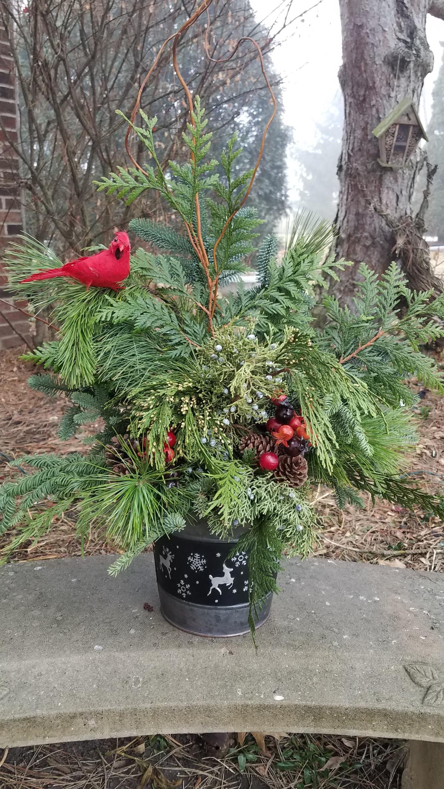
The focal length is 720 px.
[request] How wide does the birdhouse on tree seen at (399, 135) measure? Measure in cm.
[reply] 19.3 cm.
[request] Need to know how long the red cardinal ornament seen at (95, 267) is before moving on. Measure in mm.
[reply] 171 mm.
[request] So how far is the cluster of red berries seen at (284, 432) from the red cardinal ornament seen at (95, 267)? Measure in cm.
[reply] 39.1 cm.
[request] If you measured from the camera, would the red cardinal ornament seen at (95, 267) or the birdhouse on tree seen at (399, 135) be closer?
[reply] The red cardinal ornament.
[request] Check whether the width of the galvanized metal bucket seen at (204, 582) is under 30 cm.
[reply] Yes.
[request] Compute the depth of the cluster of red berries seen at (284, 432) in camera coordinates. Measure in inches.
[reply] 42.2 in.
